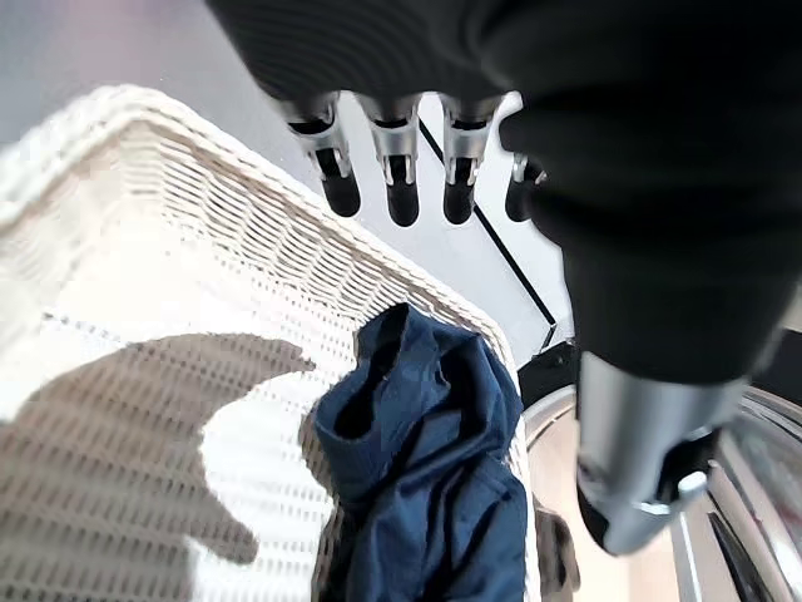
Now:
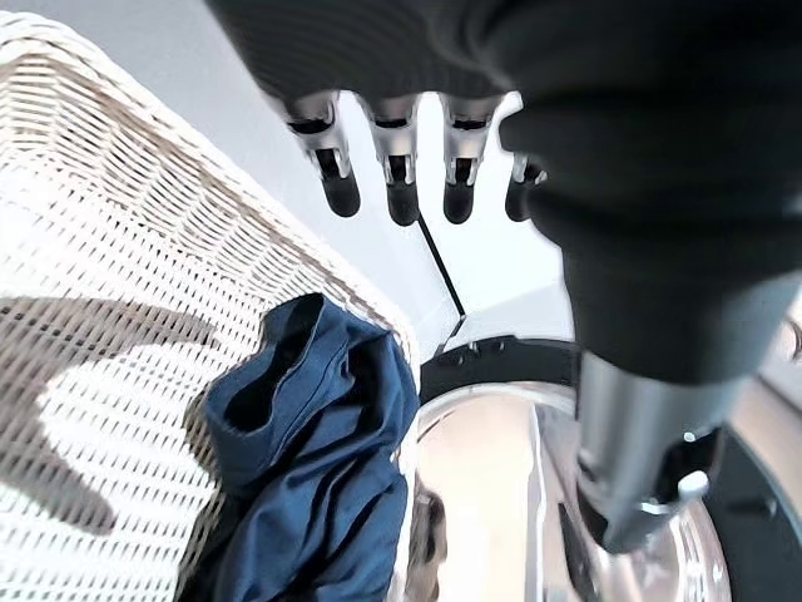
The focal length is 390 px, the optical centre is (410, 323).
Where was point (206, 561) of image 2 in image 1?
[334, 576]
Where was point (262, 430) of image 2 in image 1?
[368, 438]
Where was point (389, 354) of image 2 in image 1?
[481, 356]
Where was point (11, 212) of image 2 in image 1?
[137, 265]
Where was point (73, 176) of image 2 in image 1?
[183, 227]
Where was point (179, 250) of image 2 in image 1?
[276, 281]
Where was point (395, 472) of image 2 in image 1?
[509, 477]
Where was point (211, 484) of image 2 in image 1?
[329, 500]
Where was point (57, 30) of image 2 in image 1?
[152, 97]
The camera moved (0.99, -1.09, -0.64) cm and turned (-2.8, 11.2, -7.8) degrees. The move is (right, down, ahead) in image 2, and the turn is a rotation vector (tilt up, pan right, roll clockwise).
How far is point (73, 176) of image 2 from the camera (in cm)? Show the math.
Same point in image 1: (183, 227)
Lens distortion: small
Without the rotation = (183, 227) rotated by (2.8, -11.2, 7.8) degrees = (81, 150)
Shift in y = 150 - 176 = -26 px
Pixels from centre = 150 - 323 = -173 px
Depth = (focal length · move down - pixels from centre · move ahead) / shift = (390 · (-1.09) - (-173) · (-0.64)) / (-26) = (-425.1 - 110.72) / (-26) = -535.82 / (-26) = 20.6 cm
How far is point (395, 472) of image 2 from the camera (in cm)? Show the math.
Same point in image 1: (509, 477)
Lens distortion: small
Without the rotation = (509, 477) rotated by (2.8, -11.2, 7.8) degrees = (410, 458)
Shift in x = 410 - 395 = 15 px
Pixels from centre = 410 - 410 = 0 px
Depth = (focal length · move right - pixels from centre · move ahead) / shift = (390 · 0.99 - 0 · (-0.64)) / 15 = (386.1 - 0) / 15 = 386.1 / 15 = 25.7 cm
